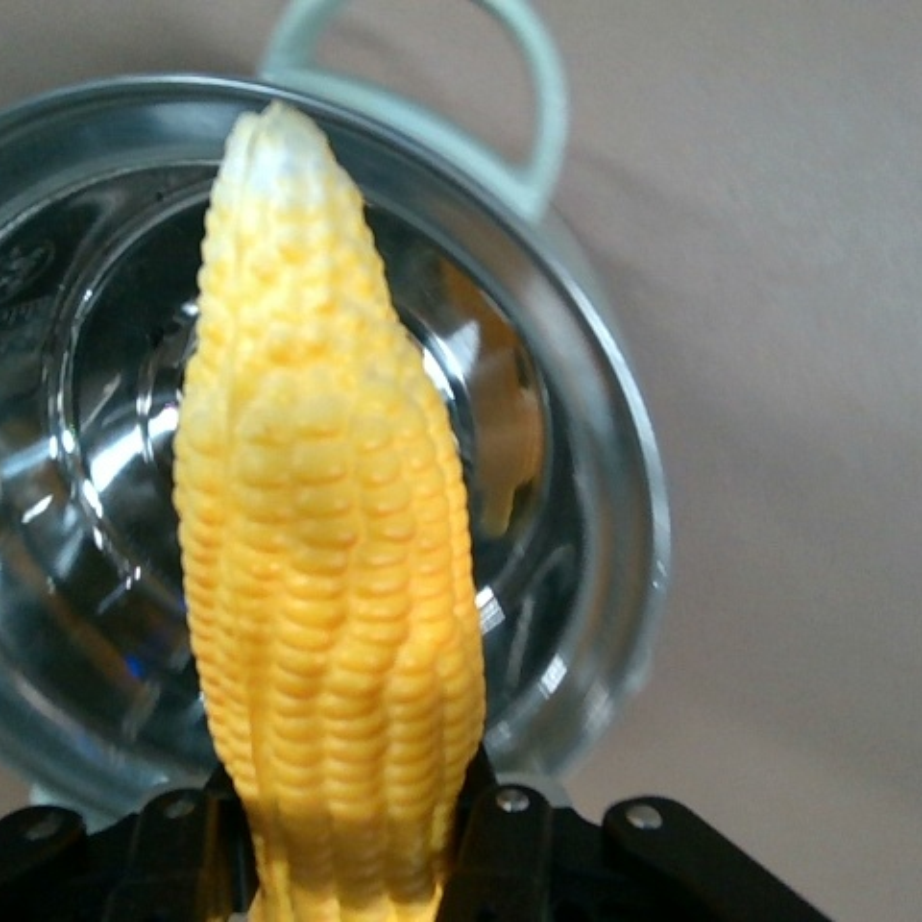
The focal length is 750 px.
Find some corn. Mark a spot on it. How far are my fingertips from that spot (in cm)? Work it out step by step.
Where the fingertips would meet: at (364, 734), depth: about 16.4 cm
Corn: at (317, 465), depth: about 9.5 cm
Ahead = object depth - fingertip depth = 9.5 - 16.4 = -6.9 cm
Right of the fingertips: about -0.1 cm
Down from the fingertips: about -6.0 cm
Straight-line distance = sqrt(ahead^2 + right^2 + down^2) = sqrt((-6.9)^2 + (-0.1)^2 + (-6.0)^2) = 9.1 cm
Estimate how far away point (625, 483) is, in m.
0.182
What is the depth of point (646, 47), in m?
0.261
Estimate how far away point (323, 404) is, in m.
0.096
